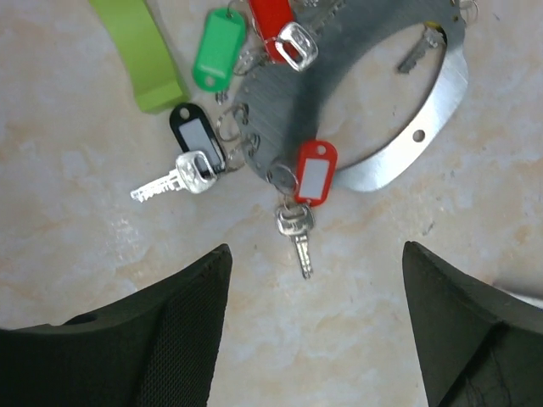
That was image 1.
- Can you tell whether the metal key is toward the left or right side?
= right
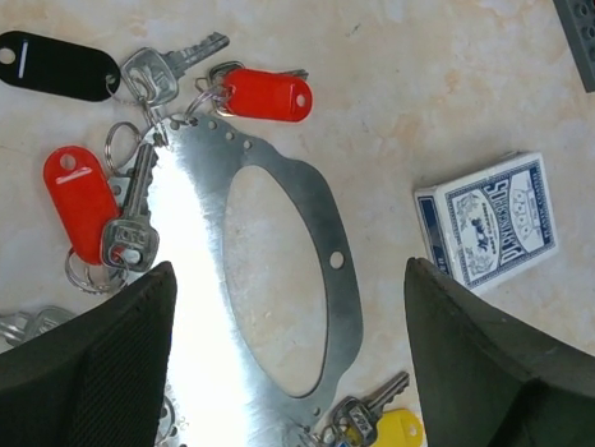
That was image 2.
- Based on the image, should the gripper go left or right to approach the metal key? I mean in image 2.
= left
